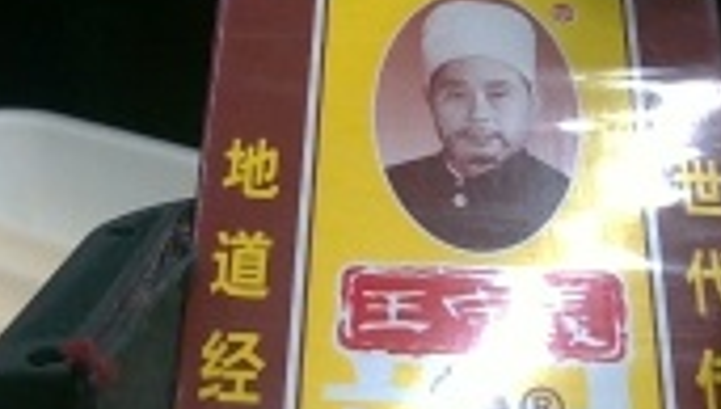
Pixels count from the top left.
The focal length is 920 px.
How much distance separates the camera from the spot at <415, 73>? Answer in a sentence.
The camera is 0.092 m from the spot at <415, 73>.

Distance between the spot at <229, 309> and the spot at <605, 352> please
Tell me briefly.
Approximately 0.033 m.

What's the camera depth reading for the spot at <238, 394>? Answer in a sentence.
I'd estimate 0.077 m.

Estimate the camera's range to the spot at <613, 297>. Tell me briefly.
Estimated at 0.081 m.

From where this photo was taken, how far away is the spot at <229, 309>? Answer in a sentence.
I'd say 0.080 m.

